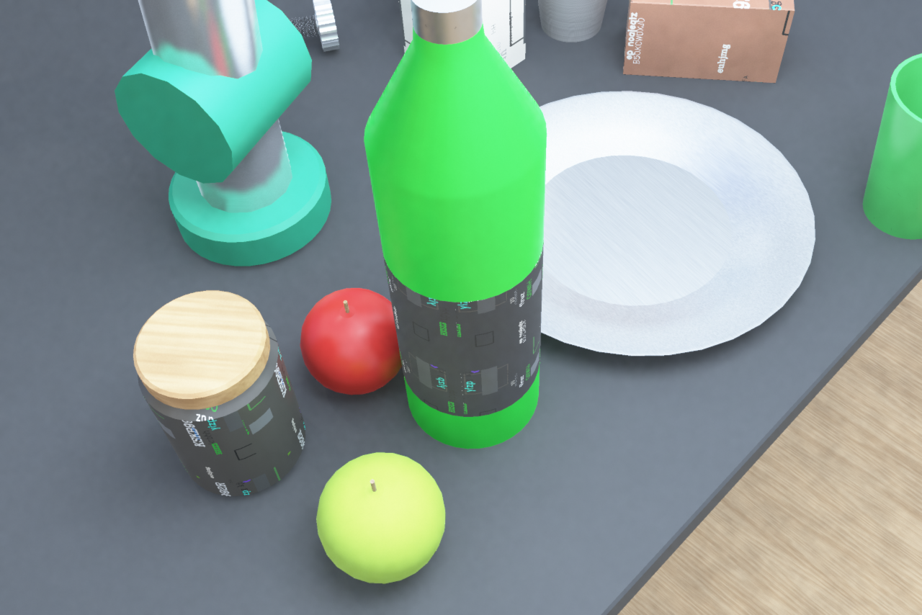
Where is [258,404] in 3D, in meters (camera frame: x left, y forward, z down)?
(0.114, 0.548, 0.055)

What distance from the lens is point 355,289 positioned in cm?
63.5

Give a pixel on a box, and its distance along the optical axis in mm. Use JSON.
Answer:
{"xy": [707, 38], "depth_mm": 799}

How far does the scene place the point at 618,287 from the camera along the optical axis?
0.70 m

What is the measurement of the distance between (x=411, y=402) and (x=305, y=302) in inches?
5.15

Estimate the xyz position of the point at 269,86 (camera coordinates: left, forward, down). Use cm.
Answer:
(12.7, 64.4, -14.6)

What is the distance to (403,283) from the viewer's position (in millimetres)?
512

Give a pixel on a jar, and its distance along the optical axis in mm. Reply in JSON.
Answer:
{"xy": [220, 392], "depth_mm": 525}

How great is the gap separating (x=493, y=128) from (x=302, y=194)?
318 mm

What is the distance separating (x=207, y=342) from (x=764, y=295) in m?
0.37

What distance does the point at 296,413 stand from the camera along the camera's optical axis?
0.60 m

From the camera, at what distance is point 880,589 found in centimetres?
135.3

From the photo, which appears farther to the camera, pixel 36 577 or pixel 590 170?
pixel 590 170

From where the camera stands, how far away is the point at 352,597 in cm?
57.1

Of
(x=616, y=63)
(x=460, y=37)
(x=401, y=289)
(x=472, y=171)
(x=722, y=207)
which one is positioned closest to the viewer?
(x=460, y=37)

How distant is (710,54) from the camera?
811 mm

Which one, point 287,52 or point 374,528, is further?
point 287,52

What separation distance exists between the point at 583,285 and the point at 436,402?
16.5cm

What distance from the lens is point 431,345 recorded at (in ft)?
1.78
